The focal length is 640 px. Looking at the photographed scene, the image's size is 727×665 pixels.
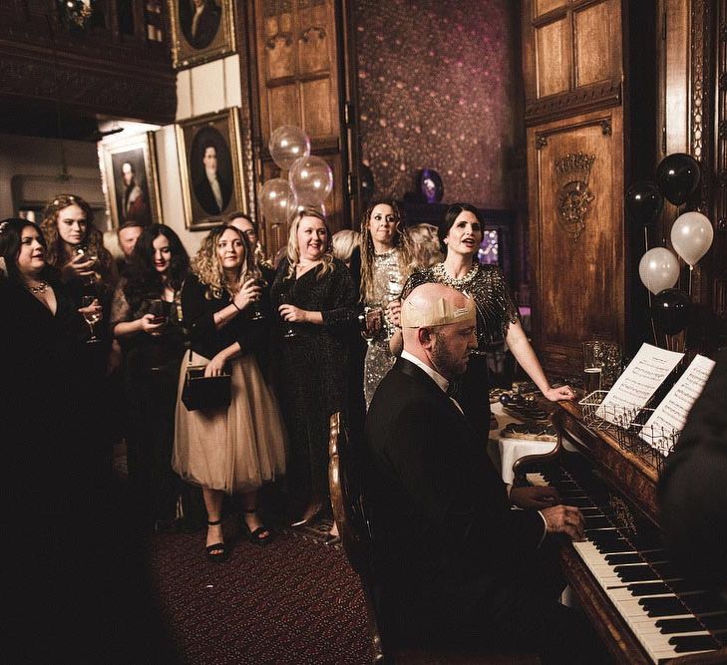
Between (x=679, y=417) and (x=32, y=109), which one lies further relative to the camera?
(x=32, y=109)

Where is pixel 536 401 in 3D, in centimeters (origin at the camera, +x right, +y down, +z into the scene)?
(88, 35, 328)

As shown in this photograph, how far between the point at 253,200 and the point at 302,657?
464 cm

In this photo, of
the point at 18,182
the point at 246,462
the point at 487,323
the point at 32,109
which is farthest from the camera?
the point at 18,182

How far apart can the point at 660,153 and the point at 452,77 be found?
18.3 ft

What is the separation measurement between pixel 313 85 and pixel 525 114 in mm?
1992

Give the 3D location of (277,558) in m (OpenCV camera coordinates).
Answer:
(-0.49, 1.29, 3.66)

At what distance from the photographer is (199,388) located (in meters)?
3.58

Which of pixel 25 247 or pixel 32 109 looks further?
pixel 32 109

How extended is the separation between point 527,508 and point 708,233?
7.50ft

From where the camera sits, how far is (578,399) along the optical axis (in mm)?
2689

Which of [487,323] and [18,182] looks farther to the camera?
[18,182]

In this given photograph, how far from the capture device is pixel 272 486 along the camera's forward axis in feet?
14.6

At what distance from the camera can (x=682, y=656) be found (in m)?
1.19

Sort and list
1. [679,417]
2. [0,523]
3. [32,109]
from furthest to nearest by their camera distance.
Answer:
[32,109] → [679,417] → [0,523]

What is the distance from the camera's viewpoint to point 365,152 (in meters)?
8.09

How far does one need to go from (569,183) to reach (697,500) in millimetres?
4103

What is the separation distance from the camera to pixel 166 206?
7223mm

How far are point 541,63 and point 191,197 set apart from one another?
3873mm

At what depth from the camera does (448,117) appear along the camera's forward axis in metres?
9.12

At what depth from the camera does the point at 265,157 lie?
6238 mm

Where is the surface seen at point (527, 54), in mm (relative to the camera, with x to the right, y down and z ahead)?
(1238, -2106, 4859)

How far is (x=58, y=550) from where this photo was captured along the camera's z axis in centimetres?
84
